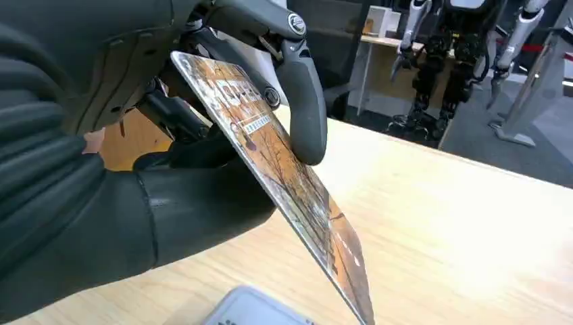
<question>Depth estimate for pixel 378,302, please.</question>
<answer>23.4 cm</answer>
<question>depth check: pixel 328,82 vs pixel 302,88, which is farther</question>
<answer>pixel 328,82</answer>
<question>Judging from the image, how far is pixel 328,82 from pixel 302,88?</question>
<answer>112.8 cm</answer>
